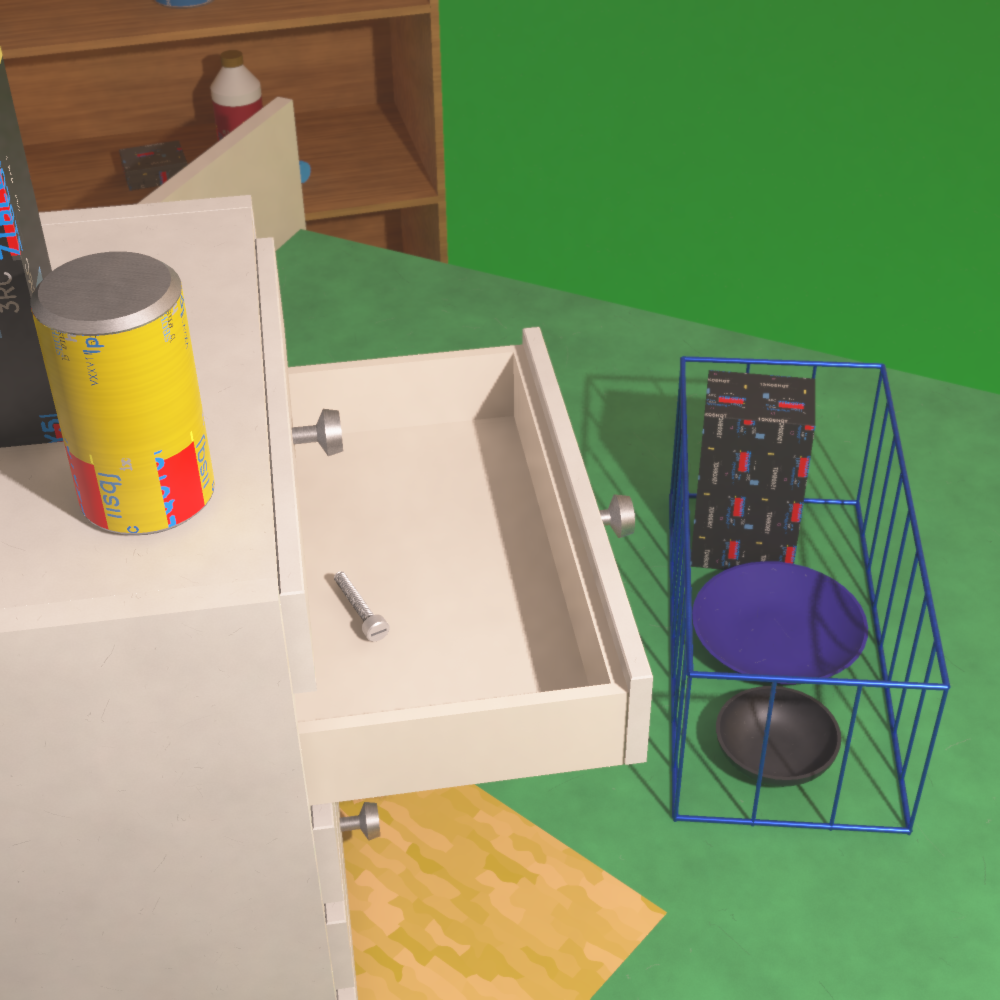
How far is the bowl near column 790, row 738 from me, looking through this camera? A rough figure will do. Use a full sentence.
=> The bowl near column 790, row 738 appears at a camera distance of 122 cm.
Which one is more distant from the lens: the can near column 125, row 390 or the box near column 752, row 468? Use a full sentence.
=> In this photo, of the can near column 125, row 390 and the box near column 752, row 468, the more distant one is the box.
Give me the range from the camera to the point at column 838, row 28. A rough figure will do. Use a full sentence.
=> Measured from the camera, the point at column 838, row 28 is 381 cm away.
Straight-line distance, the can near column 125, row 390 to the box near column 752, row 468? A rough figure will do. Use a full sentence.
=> In the real scene, the can near column 125, row 390 and the box near column 752, row 468 are separated by 74 cm, point to point.
